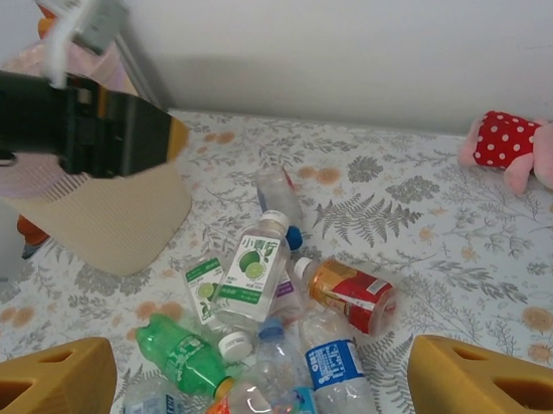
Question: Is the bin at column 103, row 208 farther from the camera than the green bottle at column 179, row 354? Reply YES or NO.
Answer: YES

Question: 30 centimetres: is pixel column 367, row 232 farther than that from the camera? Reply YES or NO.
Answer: YES

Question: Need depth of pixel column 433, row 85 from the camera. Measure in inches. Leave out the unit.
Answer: 25.9

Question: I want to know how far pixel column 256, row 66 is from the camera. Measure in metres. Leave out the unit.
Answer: 0.809

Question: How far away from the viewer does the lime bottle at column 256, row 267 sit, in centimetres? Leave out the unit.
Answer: 48.5

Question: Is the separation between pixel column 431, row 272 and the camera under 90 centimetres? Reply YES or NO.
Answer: YES

